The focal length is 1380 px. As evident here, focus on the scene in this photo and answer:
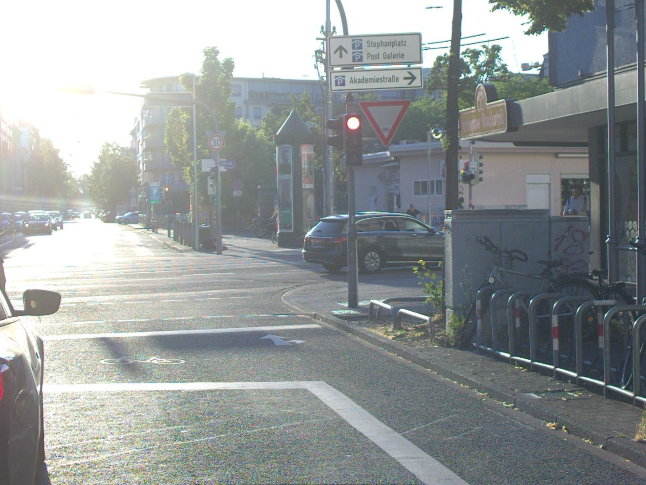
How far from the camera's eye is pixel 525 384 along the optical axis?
12.1m

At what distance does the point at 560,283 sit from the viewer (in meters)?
15.1

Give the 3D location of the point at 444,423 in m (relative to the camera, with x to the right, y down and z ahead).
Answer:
(0.91, 1.35, 10.42)

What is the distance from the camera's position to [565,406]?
10.8m

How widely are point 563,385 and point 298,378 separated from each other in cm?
265

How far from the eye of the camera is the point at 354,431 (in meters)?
10.2

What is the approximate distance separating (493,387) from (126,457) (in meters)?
4.30

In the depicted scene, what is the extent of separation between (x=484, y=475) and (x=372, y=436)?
1596 millimetres

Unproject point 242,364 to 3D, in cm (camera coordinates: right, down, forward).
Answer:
(-84, 126, 1435)

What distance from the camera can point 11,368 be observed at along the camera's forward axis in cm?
504

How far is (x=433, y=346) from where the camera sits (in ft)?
52.0

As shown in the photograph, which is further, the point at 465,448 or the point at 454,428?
the point at 454,428

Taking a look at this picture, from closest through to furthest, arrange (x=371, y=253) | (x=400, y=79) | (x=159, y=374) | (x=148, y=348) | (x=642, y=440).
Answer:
(x=642, y=440), (x=159, y=374), (x=148, y=348), (x=400, y=79), (x=371, y=253)

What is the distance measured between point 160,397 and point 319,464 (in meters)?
3.43

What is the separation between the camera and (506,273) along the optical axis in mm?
15033

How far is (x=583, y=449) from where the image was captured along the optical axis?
9.31m

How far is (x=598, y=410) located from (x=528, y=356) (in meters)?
2.73

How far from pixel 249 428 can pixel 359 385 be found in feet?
8.84

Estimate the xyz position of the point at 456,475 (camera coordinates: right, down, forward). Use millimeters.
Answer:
(796, 1382, 8298)

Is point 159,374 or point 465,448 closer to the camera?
point 465,448

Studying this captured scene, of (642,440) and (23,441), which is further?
(642,440)

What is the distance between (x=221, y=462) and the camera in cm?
869

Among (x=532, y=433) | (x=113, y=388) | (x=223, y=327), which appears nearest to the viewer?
(x=532, y=433)
